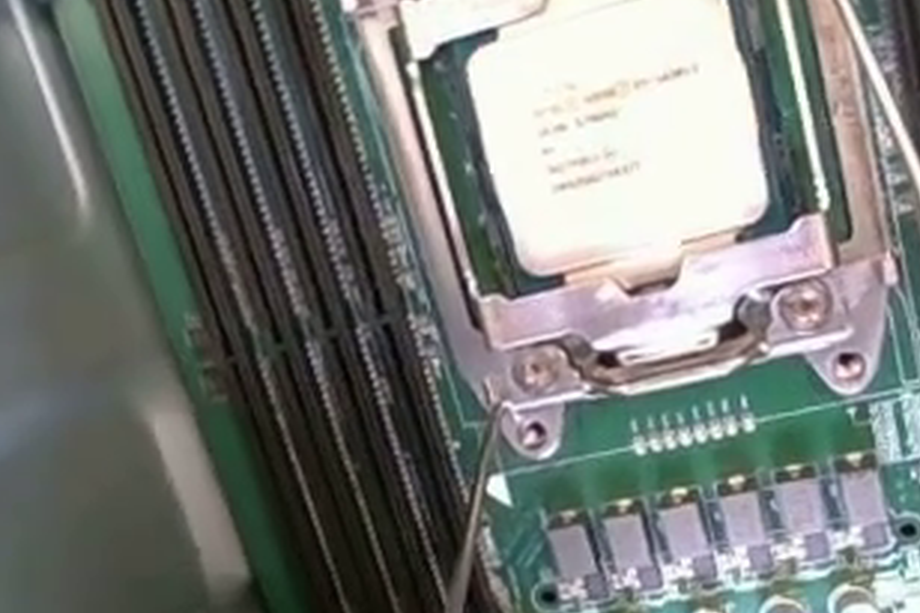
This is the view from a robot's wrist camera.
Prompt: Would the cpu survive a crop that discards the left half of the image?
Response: yes

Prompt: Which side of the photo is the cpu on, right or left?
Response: right

